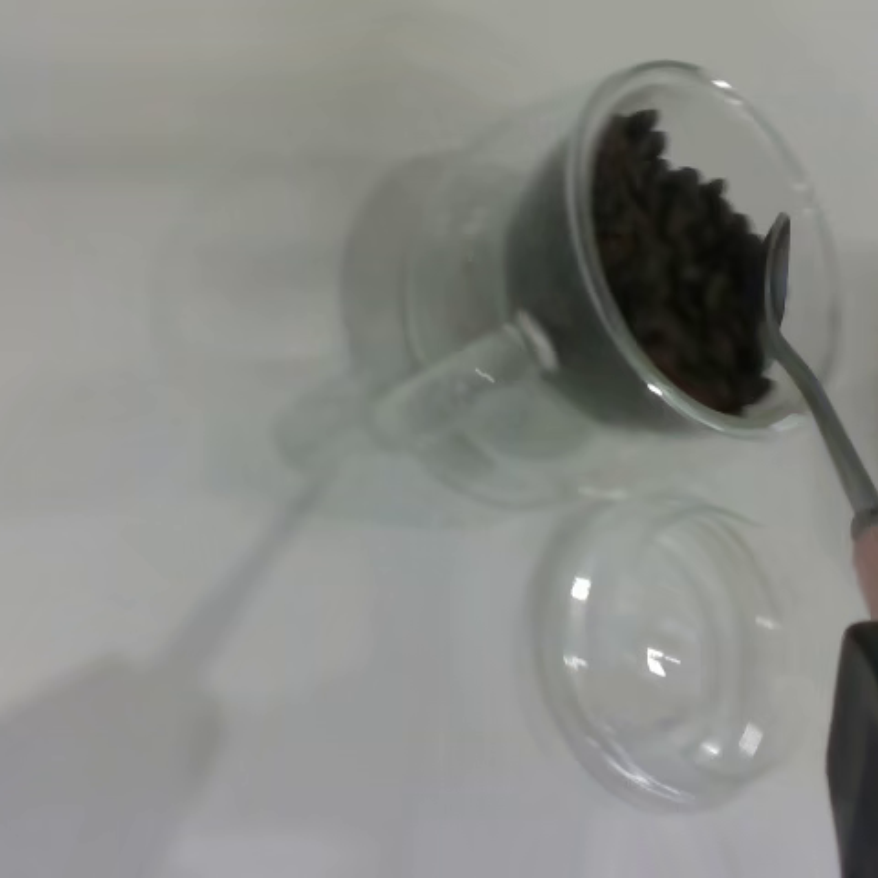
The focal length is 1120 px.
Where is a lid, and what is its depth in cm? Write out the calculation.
Position in the image: (663, 650)
Edges: (643, 500), (684, 808)
Span in the image = sqrt((684 - 643)^2 + (808 - 500)^2) = 311 px
Actual span: about 8.9 cm
Distance = focal length * actual span / span in the image = 1120 * 8.9 / 311 = 32.1 cm
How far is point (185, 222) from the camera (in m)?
0.262
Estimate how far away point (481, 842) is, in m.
0.278
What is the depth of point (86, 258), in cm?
24.5
